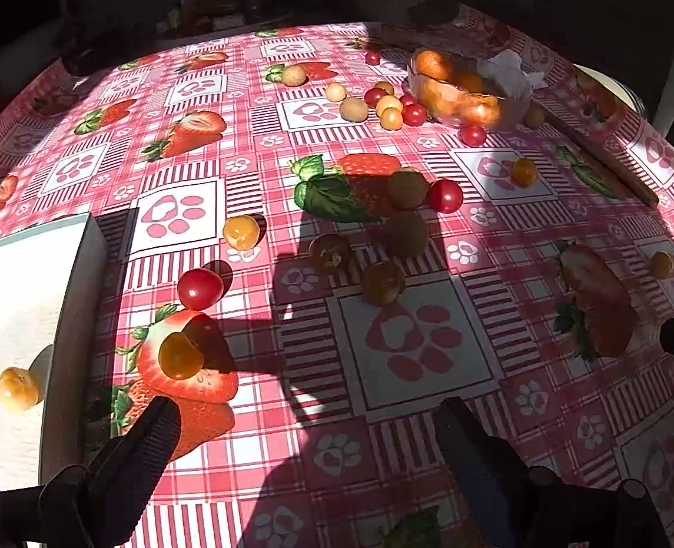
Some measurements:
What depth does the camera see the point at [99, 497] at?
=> 54 mm
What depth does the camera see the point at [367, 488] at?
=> 127 mm
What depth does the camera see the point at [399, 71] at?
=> 397 mm
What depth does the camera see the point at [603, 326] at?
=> 175 mm
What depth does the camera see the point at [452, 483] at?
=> 128 mm
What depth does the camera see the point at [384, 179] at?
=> 249 mm
